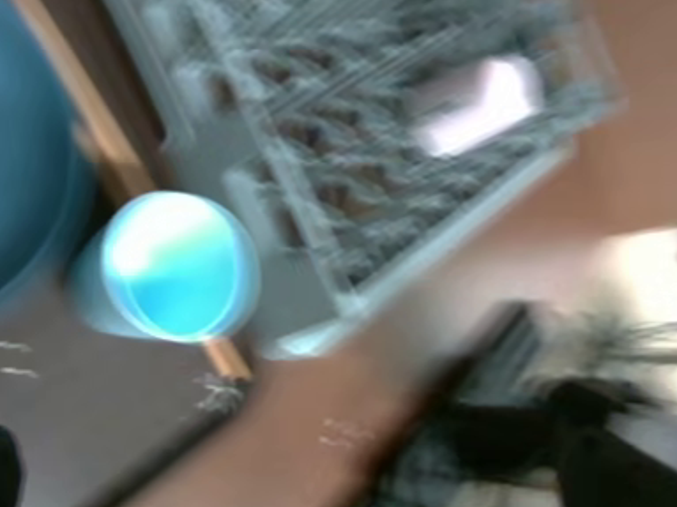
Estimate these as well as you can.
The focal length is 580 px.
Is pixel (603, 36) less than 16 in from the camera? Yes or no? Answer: No.
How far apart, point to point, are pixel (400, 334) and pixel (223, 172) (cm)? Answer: 24 cm.
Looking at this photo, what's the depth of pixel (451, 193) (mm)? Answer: 571 mm.
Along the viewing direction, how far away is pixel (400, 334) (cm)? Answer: 51 cm.
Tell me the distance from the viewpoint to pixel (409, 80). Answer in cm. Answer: 56 cm.
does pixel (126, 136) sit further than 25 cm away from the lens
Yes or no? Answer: Yes.
